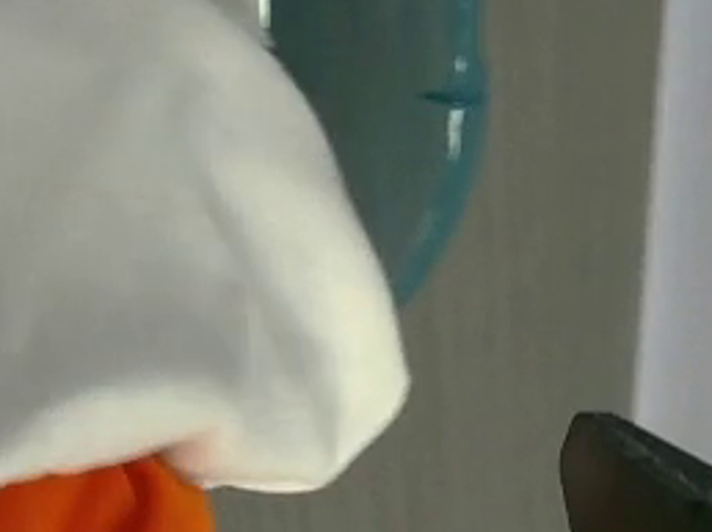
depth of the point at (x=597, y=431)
13.9 centimetres
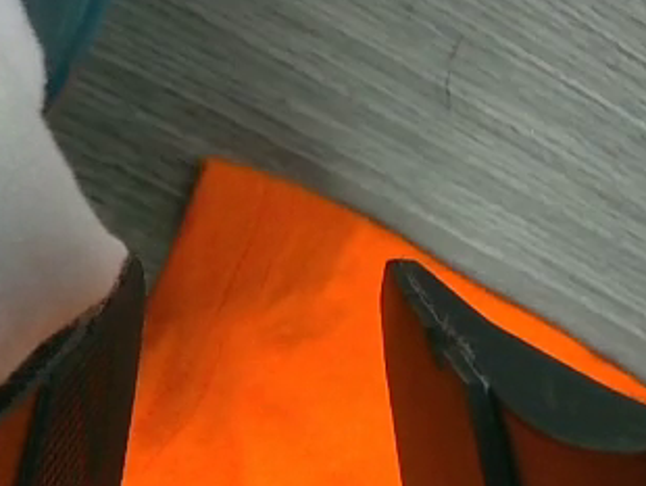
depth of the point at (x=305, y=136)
16.9 centimetres
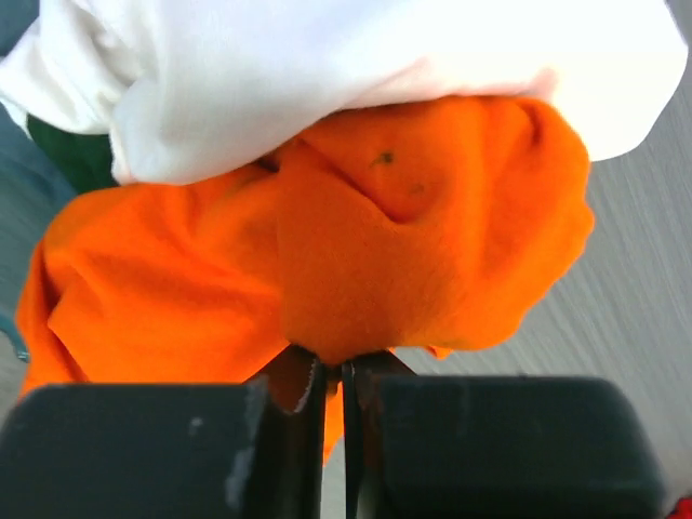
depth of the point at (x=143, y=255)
14.0 centimetres
